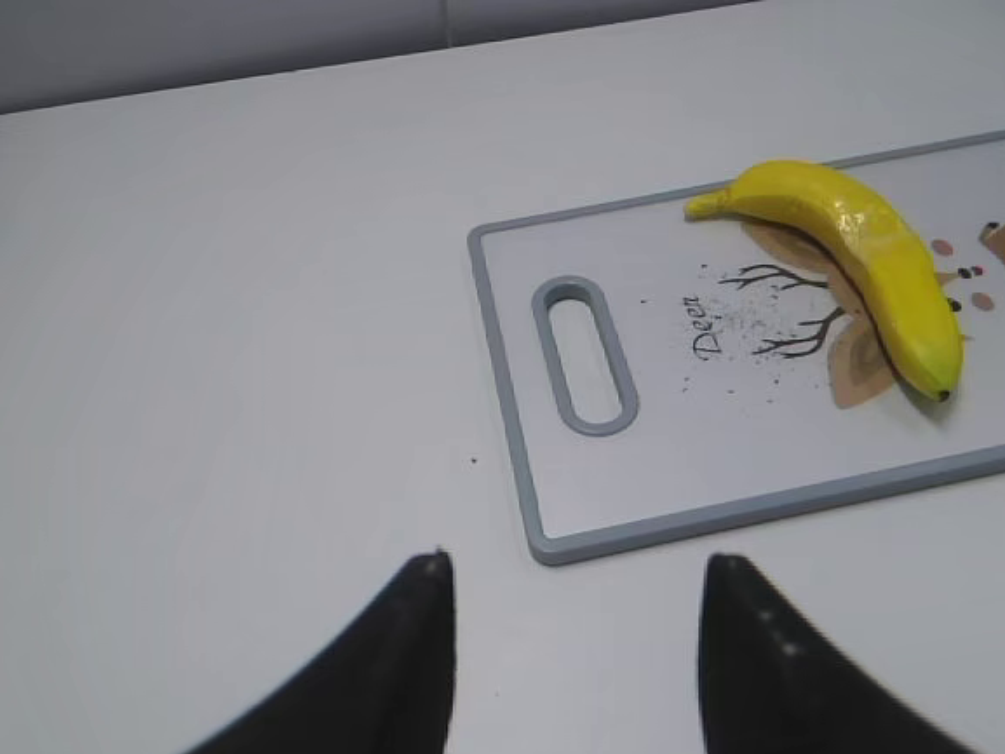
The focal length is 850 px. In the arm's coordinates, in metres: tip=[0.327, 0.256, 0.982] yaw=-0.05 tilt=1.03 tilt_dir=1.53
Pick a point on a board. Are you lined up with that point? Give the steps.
Board: pixel (763, 410)
Going straight down, the gripper lands: below the picture
Offset right in the picture ≈ 0.091 m
Offset up in the picture ≈ 0.204 m
Picture right, in the arm's axes = (cos(yaw), sin(yaw)) = (cos(-0.05), sin(-0.05)) = (0.999, -0.050)
Picture up, in the arm's axes = (-sin(yaw), cos(yaw)) = (0.050, 0.999)
Move = offset right × picture right + offset up × picture up = 0.091 × (0.999, -0.050) + 0.204 × (0.050, 0.999) = (0.101, 0.199) m
Goal = tip + move = (0.327, 0.256) + (0.101, 0.199) = (0.428, 0.455) m
Length of the move = √(0.101² + 0.199²) = 0.223 m
Lined up (within 0.02 m)? 0.223 ≥ 0.02, so no
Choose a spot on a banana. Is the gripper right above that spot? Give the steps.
Banana: pixel (814, 199)
Going straight down, the gripper lands: below the picture
Offset right in the picture ≈ 0.128 m
Offset up in the picture ≈ 0.325 m
Picture right, in the arm's axes = (cos(yaw), sin(yaw)) = (cos(-0.05), sin(-0.05)) = (0.999, -0.050)
Picture up, in the arm's axes = (-sin(yaw), cos(yaw)) = (0.050, 0.999)
Move = offset right × picture right + offset up × picture up = 0.128 × (0.999, -0.050) + 0.325 × (0.050, 0.999) = (0.144, 0.318) m
Goal = tip + move = (0.327, 0.256) + (0.144, 0.318) = (0.471, 0.574) m
Length of the move = √(0.144² + 0.318²) = 0.349 m
Lined up (within 0.02 m)? 0.349 ≥ 0.02, so no
